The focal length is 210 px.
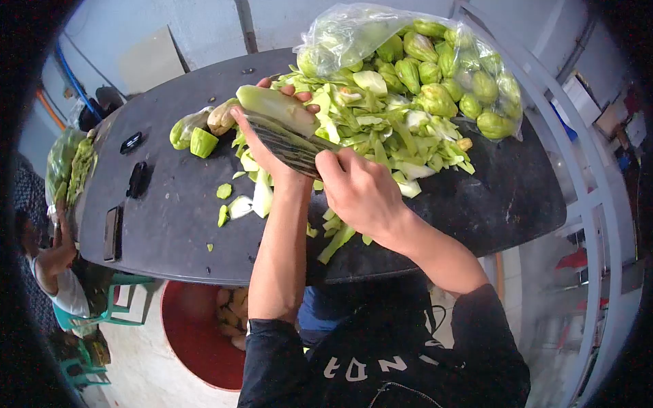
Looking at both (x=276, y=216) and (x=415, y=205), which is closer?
(x=276, y=216)

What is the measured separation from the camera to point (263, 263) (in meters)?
0.27

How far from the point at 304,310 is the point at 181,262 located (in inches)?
11.73

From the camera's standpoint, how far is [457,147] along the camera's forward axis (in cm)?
41.9

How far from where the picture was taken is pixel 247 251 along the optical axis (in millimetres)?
351

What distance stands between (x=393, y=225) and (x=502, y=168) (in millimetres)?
445

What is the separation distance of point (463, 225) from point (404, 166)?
6.87 inches

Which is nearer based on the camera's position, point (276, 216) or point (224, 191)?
point (276, 216)

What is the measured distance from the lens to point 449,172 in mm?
403

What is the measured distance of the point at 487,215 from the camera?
1.193 ft

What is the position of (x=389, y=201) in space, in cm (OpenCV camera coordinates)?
(6.8, -0.3, 22.0)

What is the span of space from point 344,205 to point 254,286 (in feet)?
0.60

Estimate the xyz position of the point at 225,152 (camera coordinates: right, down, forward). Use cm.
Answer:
(-23.2, -11.6, 43.2)

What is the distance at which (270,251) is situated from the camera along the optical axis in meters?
0.26

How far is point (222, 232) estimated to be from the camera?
0.36 meters

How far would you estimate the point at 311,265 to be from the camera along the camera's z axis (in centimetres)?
35.6

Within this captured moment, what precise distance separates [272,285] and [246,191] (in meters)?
0.20

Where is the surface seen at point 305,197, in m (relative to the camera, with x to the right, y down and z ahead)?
(-0.026, -0.009, 0.261)

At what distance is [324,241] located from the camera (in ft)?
1.17

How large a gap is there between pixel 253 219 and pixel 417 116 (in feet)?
1.33
